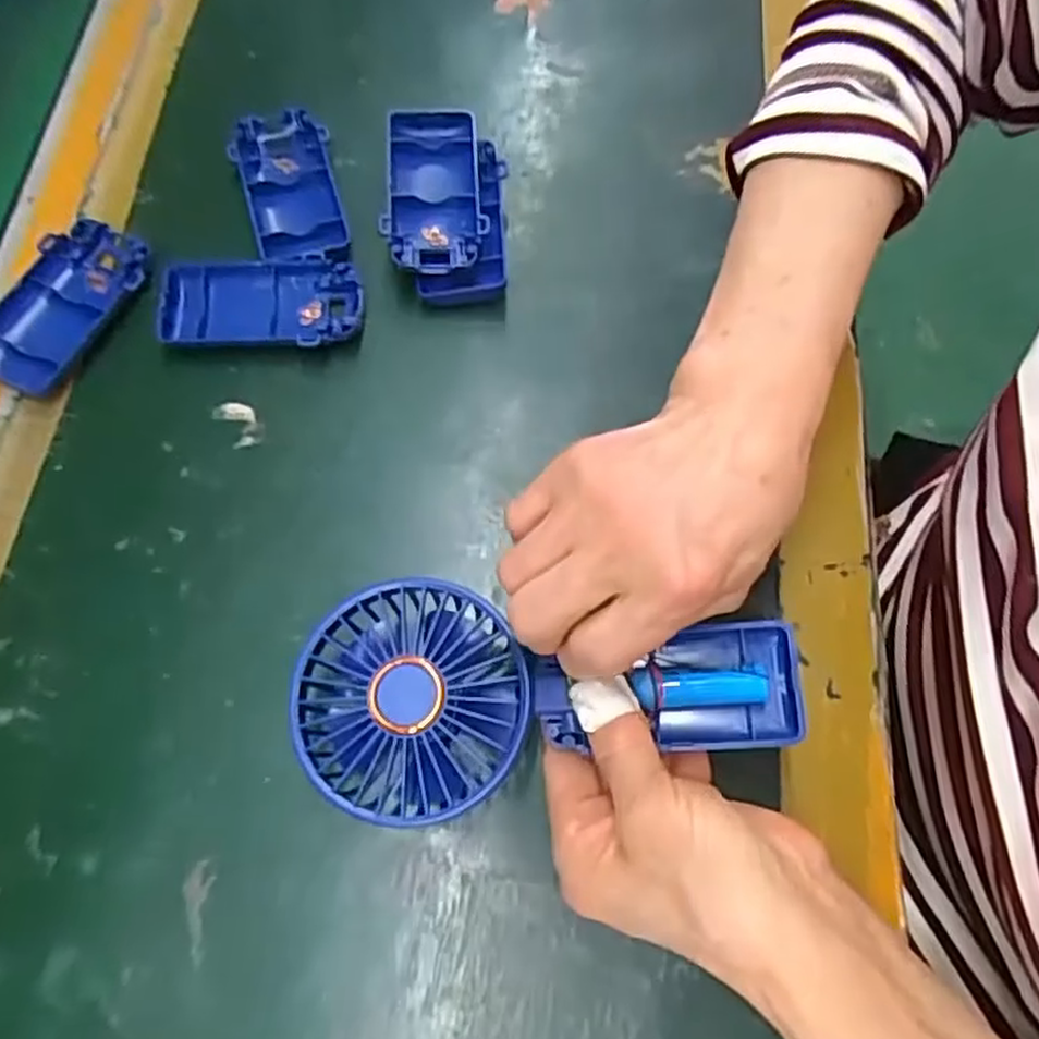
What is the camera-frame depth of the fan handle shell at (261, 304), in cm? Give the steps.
Edge pixels: (160, 304), (364, 304)
Physical size across the line of sight ≈ 9.9 cm
Apparent size = 364 - 160 = 204 px
Focal length ≈ 800 px
Depth = focal length · physical size / apparent size = 800 · 9.9 / 204 = 38.8 cm
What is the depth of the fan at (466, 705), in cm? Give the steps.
Edge pixels: (293, 741), (793, 631)
Physical size across the line of sight ≈ 18.8 cm
Apparent size = √((793 - 293)² + (741 - 631)²) = 512 px
Depth = focal length · physical size / apparent size = 800 · 18.8 / 512 = 29.4 cm
